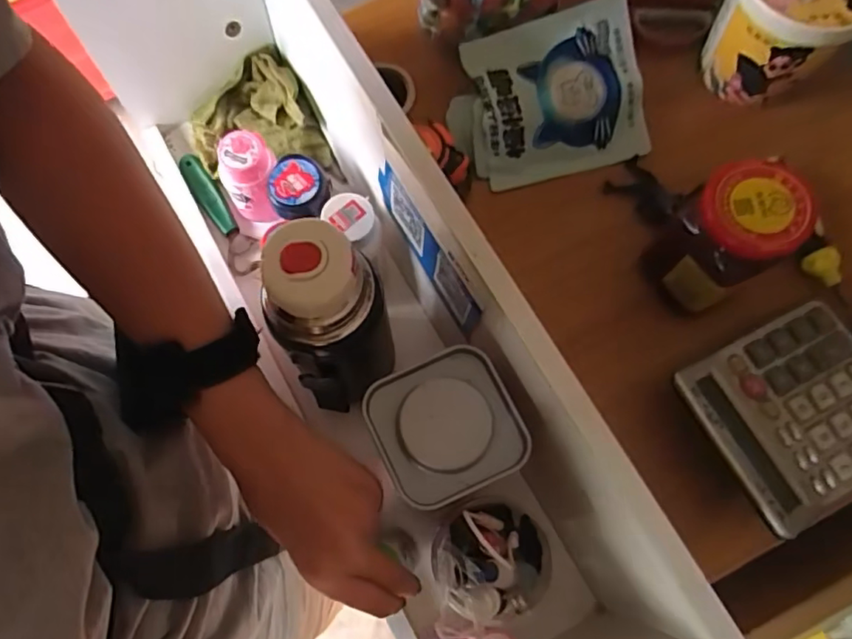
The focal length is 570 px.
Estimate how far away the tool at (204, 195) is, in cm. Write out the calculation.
Opposite edges: (185, 153), (229, 236)
Physical size across the view ≈ 8.7 cm
Apparent size = √((229 − 185)² + (236 − 153)²) = 94 px
Distance = focal length × physical size ÷ apparent size = 570 × 8.7 ÷ 94 = 52.8 cm
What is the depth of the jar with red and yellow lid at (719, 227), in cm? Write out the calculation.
Opposite edges: (650, 280), (805, 183)
Physical size across the view ≈ 13.0 cm
Apparent size = √((805 − 650)² + (280 − 183)²) = 183 px
Distance = focal length × physical size ÷ apparent size = 570 × 13.0 ÷ 183 = 40.5 cm
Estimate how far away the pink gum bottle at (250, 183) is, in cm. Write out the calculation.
Opposite edges: (246, 130), (248, 223)
Physical size across the view ≈ 8.1 cm
Apparent size = √((248 − 246)² + (223 − 130)²) = 93 px
Distance = focal length × physical size ÷ apparent size = 570 × 8.1 ÷ 93 = 49.6 cm
